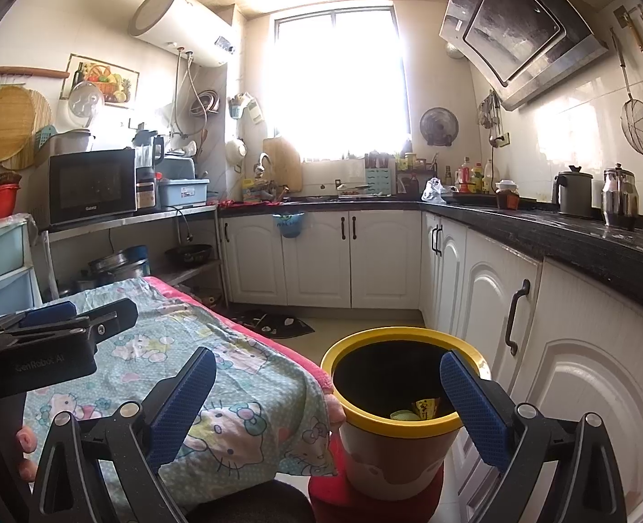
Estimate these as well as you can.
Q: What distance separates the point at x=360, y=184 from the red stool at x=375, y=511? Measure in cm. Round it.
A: 197 cm
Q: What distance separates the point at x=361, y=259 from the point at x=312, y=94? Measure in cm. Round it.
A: 149 cm
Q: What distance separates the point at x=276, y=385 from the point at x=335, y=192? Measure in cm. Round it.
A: 192 cm
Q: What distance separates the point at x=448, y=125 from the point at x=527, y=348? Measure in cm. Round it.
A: 194 cm
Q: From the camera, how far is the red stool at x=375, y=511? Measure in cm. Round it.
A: 34 cm
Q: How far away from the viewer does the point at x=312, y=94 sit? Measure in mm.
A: 2030 mm
